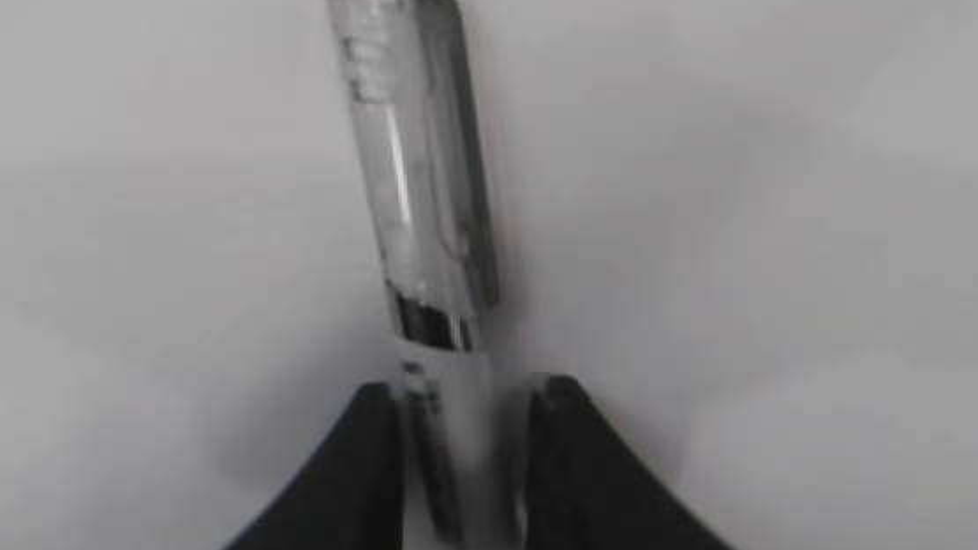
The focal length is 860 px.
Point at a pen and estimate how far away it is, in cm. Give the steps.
Location: (397, 16)
Opposite edges: (371, 218), (486, 197)
Apparent size = √((486 − 371)² + (218 − 197)²) = 117 px
True size ≈ 1.4 cm
Distance = focal length × true size ÷ apparent size = 860 × 1.4 ÷ 117 = 10.3 cm
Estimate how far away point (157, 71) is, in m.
0.12
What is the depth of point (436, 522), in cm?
10.9
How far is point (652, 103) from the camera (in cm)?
11.3
